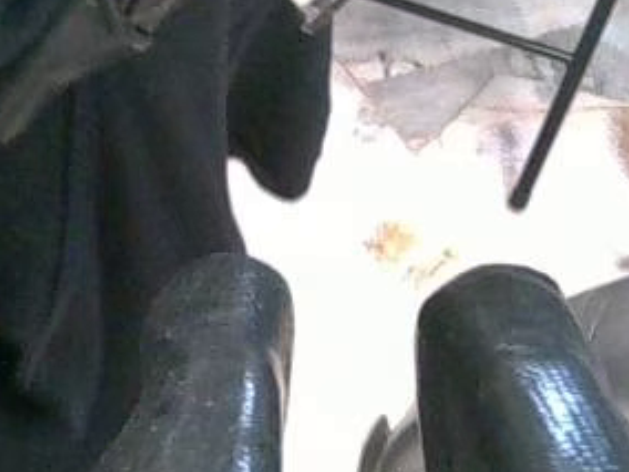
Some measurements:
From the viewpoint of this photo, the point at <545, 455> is 6.7 cm away.
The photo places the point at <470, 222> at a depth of 105.4 cm.
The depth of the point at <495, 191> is 108.2 cm.
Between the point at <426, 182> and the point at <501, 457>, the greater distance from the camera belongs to the point at <426, 182>.
